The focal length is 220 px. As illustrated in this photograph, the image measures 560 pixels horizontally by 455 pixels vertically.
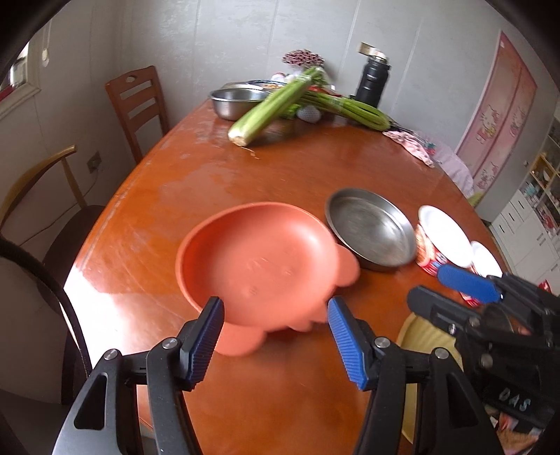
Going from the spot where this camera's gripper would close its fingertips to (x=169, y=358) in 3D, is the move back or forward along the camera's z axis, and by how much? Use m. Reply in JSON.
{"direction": "back", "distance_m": 0.066}

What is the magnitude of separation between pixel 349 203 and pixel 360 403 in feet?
0.85

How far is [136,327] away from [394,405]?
203 millimetres

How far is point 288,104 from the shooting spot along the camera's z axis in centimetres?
40.3

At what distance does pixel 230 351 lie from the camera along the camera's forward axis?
13.9 cm

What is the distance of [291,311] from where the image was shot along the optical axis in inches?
7.02

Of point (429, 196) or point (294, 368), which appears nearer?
point (294, 368)

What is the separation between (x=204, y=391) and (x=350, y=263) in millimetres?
179

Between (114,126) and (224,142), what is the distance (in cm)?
105.1

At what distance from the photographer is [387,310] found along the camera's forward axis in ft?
0.68

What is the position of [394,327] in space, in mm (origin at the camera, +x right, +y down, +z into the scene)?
(126, 90, 195)

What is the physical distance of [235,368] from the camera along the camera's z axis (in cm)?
15.5

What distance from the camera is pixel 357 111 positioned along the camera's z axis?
0.53 metres

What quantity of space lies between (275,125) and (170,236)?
38.9 cm

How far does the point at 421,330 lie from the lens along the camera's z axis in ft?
0.59

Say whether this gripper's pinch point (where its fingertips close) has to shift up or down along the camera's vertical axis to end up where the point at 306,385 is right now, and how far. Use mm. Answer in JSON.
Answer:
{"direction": "down", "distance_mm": 84}

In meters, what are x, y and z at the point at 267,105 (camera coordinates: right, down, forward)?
(-0.020, -0.277, 0.365)

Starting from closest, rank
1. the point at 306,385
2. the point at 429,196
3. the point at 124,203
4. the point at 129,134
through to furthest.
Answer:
1. the point at 306,385
2. the point at 124,203
3. the point at 429,196
4. the point at 129,134

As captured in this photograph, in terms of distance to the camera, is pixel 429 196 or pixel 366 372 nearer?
pixel 366 372

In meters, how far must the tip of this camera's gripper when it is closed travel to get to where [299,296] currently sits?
0.07

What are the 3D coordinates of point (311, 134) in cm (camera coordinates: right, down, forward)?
(8.1, -26.6, 46.6)

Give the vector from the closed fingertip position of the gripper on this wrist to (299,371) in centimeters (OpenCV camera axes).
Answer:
(1.9, 7.3, 2.9)

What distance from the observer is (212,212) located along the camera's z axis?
0.26 metres

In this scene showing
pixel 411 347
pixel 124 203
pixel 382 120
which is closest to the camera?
pixel 411 347

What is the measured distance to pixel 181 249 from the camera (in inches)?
7.26

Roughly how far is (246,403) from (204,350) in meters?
0.10

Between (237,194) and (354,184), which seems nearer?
(237,194)
